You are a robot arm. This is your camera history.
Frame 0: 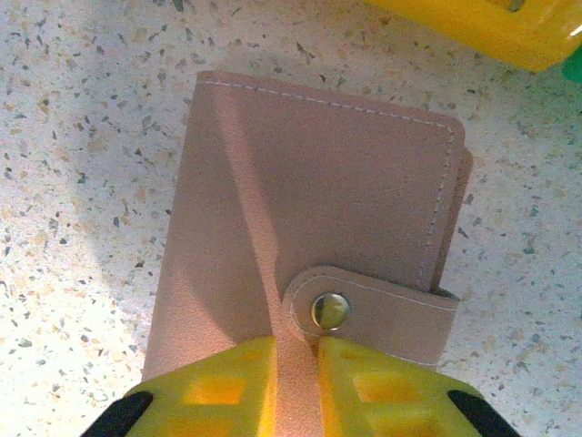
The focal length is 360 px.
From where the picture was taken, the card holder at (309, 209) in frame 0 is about 8.9 centimeters away.
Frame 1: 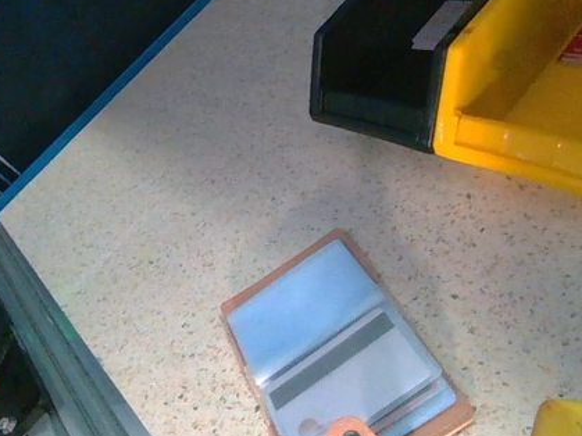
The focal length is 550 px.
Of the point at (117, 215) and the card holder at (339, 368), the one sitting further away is the point at (117, 215).
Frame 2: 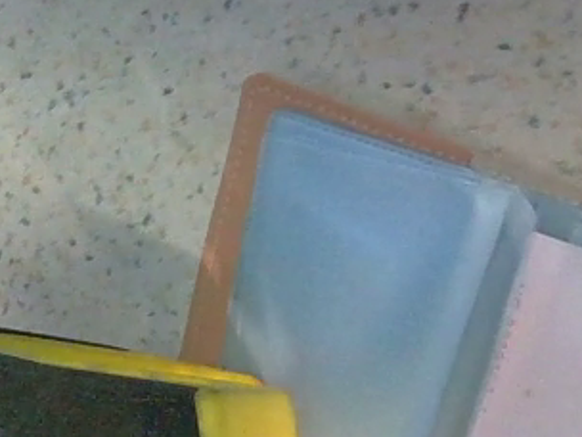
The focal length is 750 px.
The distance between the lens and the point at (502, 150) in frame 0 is 10.5 centimeters.
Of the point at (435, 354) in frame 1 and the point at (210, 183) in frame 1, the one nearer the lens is the point at (435, 354) in frame 1.
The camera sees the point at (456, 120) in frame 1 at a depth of 34.6 centimeters.
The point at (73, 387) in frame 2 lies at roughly 12.2 centimeters from the camera.
